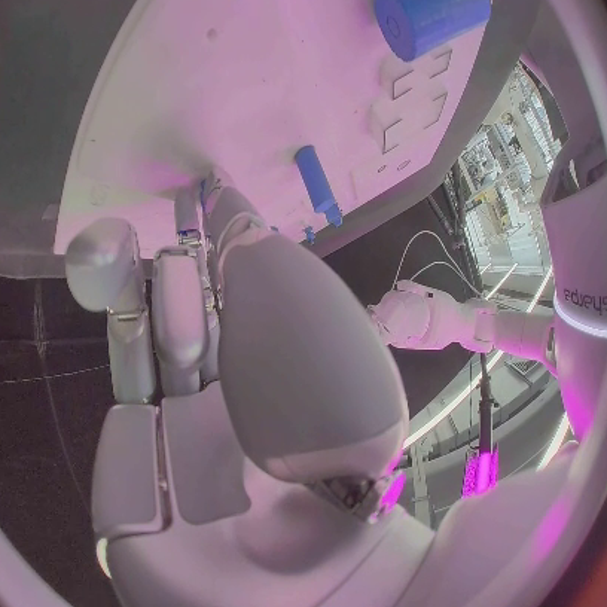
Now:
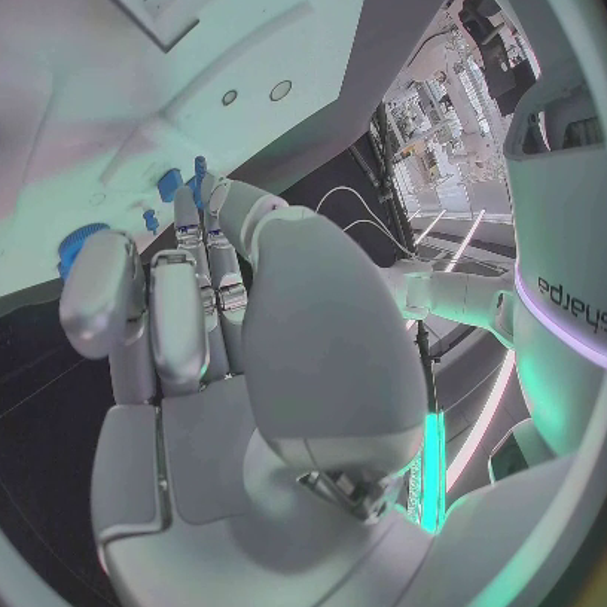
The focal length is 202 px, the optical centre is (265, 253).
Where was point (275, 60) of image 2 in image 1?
[407, 148]
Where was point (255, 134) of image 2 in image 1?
[380, 187]
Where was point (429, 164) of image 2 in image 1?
[500, 213]
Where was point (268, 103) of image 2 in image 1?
[395, 170]
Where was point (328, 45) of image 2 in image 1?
[431, 137]
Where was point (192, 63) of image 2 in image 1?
[377, 150]
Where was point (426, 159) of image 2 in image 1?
[497, 208]
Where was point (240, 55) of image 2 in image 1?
[395, 148]
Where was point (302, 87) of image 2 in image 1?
[413, 160]
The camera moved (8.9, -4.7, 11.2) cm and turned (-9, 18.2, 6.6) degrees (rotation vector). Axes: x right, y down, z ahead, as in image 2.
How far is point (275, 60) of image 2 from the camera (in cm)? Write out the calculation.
In image 1: (407, 148)
Lens distortion: too large to triangulate
Estimated depth ~ 12.2 cm
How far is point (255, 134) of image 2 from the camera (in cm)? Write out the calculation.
In image 1: (380, 187)
Lens distortion: too large to triangulate
Estimated depth ~ 21.2 cm
